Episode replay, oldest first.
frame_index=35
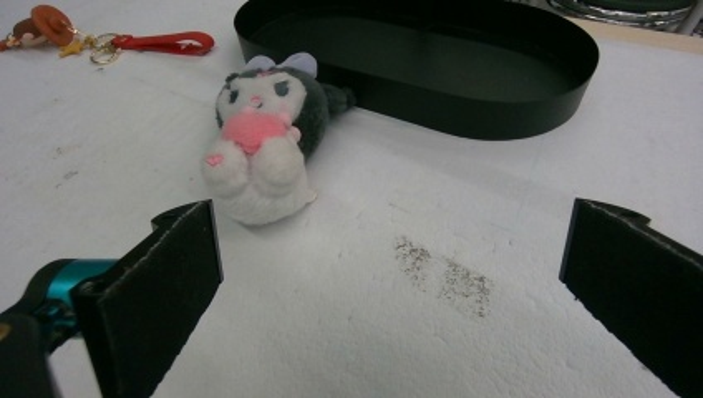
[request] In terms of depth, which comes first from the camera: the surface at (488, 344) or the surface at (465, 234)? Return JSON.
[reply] {"value": "surface at (488, 344)"}
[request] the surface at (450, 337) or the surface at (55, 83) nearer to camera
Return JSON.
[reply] {"value": "surface at (450, 337)"}
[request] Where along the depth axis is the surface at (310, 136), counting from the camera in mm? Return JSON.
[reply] {"value_mm": 206}
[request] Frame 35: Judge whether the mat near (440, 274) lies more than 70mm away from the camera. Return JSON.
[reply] {"value": true}
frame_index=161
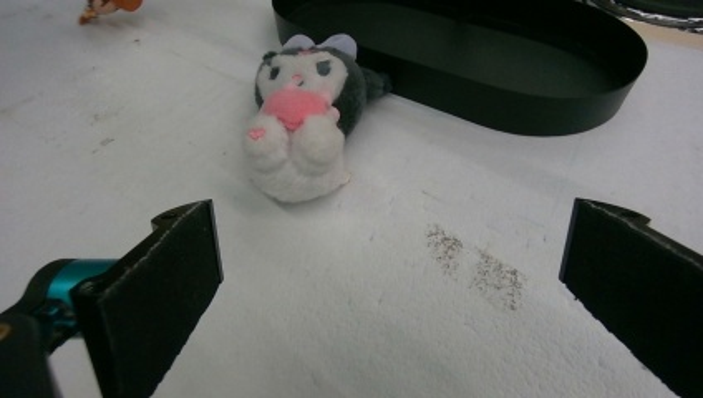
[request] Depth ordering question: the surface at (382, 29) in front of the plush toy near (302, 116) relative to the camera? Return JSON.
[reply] {"value": false}
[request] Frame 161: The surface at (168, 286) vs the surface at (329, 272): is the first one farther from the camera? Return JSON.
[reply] {"value": false}
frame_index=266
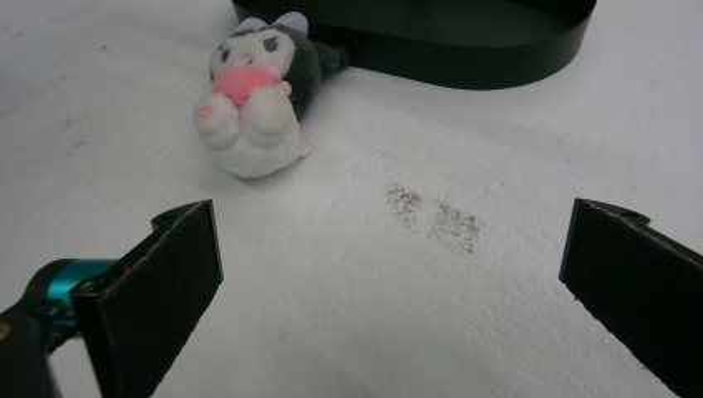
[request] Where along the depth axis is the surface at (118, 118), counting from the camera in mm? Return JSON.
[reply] {"value_mm": 258}
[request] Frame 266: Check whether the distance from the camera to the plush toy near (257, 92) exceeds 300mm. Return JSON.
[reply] {"value": false}
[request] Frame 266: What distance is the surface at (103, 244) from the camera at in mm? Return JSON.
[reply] {"value_mm": 187}
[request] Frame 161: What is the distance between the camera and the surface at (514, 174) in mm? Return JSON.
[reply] {"value_mm": 209}
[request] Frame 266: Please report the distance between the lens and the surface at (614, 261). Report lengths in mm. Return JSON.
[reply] {"value_mm": 78}
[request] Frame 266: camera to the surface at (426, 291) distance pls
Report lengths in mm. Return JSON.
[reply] {"value_mm": 152}
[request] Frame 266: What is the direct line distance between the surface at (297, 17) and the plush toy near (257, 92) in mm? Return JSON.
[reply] {"value_mm": 91}
